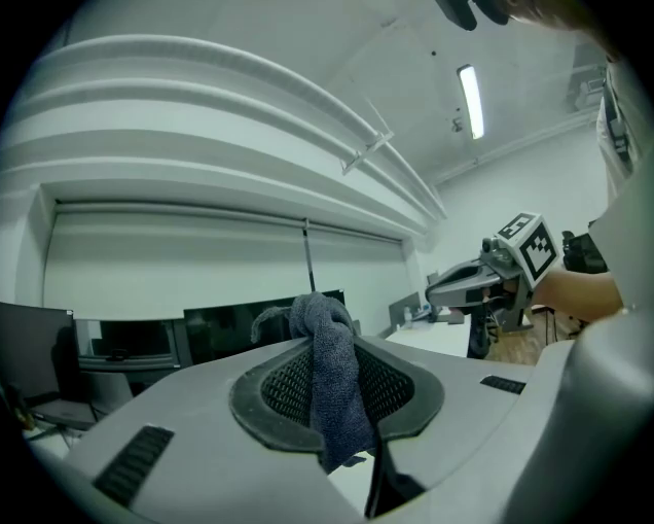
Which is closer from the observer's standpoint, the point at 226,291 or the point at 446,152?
the point at 226,291

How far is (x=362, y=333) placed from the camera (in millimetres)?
1343

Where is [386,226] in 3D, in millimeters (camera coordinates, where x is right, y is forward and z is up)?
(688, 1724, 409)

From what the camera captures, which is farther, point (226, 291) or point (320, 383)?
point (226, 291)

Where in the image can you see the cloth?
[333,400]

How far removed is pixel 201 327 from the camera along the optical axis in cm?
35.2

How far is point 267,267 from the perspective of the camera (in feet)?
3.18

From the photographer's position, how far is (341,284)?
134.0 cm

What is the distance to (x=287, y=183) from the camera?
3.293ft

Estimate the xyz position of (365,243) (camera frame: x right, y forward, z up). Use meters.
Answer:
(0.440, 1.739, 0.212)

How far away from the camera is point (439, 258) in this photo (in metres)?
2.65

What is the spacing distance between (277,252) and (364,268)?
0.94m

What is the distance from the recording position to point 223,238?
2.726 ft

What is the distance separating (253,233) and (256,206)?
6.86 inches

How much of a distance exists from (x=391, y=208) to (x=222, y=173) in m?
1.67

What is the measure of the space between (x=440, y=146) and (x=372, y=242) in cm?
238.7

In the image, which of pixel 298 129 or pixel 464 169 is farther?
pixel 464 169

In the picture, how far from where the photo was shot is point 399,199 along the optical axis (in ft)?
6.48
